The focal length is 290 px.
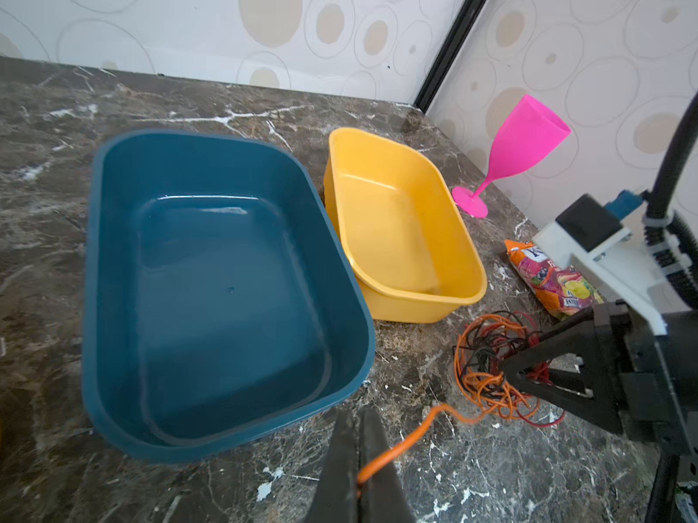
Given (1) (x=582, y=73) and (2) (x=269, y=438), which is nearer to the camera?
(2) (x=269, y=438)

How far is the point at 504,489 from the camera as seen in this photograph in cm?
24.7

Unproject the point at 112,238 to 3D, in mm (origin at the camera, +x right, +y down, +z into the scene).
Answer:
(-163, -15, 207)

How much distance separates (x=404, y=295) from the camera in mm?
243

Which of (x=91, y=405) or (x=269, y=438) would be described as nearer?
(x=91, y=405)

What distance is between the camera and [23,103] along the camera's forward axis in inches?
11.86

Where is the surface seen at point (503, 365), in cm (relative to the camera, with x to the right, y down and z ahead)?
(13.2, 8.2, 24.6)

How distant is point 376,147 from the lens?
1.317 feet

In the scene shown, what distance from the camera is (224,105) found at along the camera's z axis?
16.76 inches

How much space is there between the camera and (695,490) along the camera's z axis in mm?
291

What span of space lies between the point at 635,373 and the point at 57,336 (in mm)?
361

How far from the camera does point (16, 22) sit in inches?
13.53

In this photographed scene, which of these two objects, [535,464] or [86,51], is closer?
[535,464]

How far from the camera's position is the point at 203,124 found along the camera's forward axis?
38.4cm

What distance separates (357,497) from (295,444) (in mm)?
167

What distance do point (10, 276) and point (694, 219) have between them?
827 mm

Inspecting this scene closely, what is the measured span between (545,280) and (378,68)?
526mm

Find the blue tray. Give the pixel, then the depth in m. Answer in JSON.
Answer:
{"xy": [221, 317], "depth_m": 0.242}
